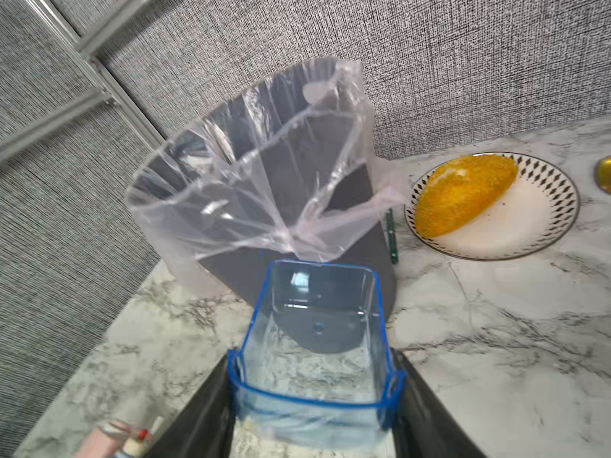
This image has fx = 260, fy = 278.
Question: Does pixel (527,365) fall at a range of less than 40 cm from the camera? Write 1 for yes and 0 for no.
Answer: 1

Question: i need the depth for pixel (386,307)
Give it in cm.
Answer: 34.2 cm.

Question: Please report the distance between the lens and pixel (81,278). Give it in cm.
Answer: 67.5 cm.

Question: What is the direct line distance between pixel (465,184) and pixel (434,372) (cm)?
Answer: 22.6 cm.

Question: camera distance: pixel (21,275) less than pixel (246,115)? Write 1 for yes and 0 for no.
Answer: 0

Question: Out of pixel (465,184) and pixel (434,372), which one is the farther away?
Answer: Pixel (465,184).

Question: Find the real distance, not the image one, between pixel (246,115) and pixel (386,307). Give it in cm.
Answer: 30.4 cm.

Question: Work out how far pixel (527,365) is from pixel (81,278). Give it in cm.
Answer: 89.9 cm.

